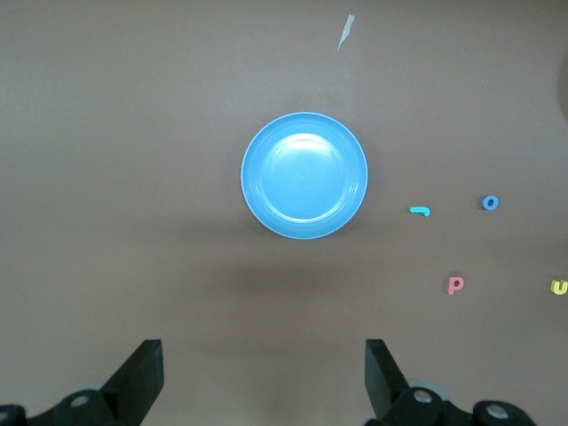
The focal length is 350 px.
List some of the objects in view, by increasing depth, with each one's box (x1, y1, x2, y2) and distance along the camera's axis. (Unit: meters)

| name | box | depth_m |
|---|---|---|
| blue plate | [241, 112, 367, 240] | 0.549 |
| light blue plastic piece | [482, 194, 499, 211] | 0.566 |
| light blue plastic piece | [409, 206, 430, 217] | 0.567 |
| pink letter p | [447, 277, 464, 295] | 0.593 |

